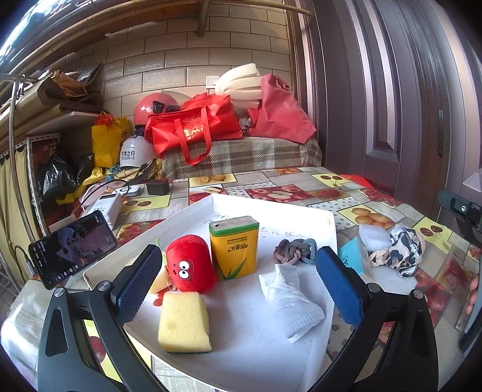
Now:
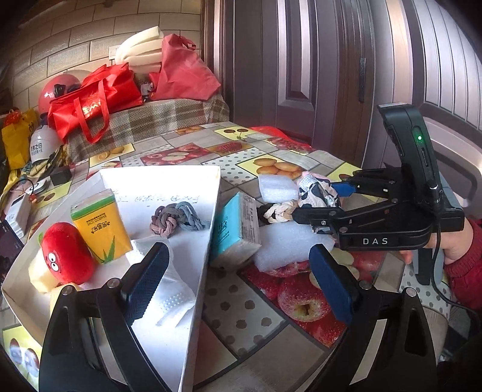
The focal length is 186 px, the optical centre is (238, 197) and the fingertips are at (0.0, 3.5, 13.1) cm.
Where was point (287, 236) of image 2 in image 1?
[384, 276]
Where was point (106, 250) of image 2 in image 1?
[233, 268]
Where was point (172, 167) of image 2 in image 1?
[284, 205]
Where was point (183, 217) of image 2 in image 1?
[306, 251]
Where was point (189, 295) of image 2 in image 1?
[322, 314]
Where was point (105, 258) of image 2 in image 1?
[228, 275]
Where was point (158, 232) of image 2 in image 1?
[282, 261]
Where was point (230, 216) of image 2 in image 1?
[350, 255]
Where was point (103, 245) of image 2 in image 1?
[232, 264]
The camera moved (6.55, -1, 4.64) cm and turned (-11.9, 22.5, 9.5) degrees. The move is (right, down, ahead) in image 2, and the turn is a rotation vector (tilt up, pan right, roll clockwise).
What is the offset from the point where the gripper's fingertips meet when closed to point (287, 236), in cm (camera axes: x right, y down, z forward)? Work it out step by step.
Same point in image 1: (384, 276)
Lens distortion: too large to triangulate
Estimated depth ≈ 19.0 cm
Right of the camera ≈ 5.2 cm
Down from the camera ≈ 4.1 cm
From the fingertips = (right, down, depth) − fingertips = (5.2, 4.1, 19.0) − (0.0, 3.5, 13.1) = (5.2, 0.6, 5.9) cm
Between the fingers? no
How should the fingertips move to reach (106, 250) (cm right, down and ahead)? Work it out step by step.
Same point in image 1: (233, 268)
Lens distortion: too large to triangulate
Estimated depth ≈ 15.7 cm
Right of the camera ≈ -14.2 cm
Down from the camera ≈ 5.7 cm
From the fingertips = (right, down, depth) − fingertips = (-14.2, 5.7, 15.7) − (0.0, 3.5, 13.1) = (-14.2, 2.2, 2.6) cm
Between the fingers? no
